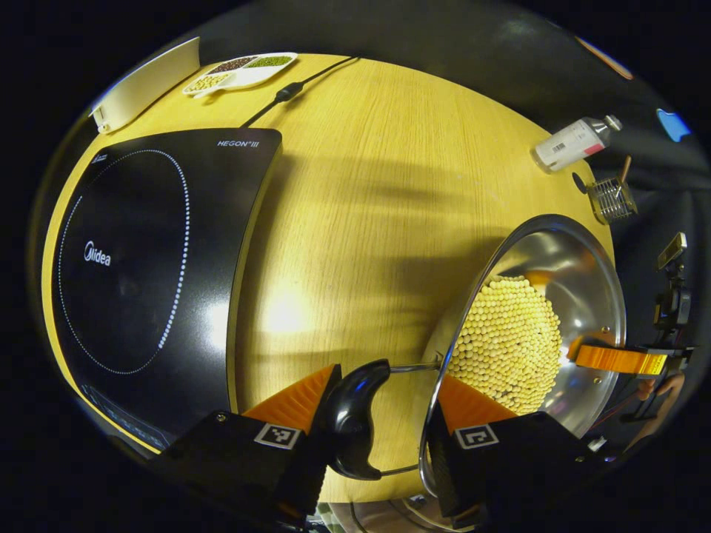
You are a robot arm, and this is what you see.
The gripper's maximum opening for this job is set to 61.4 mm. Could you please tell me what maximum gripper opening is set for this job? The maximum gripper opening is set to 61.4 mm.
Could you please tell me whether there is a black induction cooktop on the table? Yes, there is a black cooktop on the left side of the table.
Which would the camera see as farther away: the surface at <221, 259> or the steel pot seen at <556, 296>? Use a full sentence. Of the surface at <221, 259> and the steel pot seen at <556, 296>, the one sitting further away is the steel pot seen at <556, 296>.
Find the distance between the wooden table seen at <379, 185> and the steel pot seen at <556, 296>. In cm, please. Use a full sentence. Taking depth into account, the wooden table seen at <379, 185> and the steel pot seen at <556, 296> are 22.5 cm apart.
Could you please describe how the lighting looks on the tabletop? The tabletop is brightly lit, with a visible glare spot and some soft shadows.
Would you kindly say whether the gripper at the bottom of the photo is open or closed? It is open.
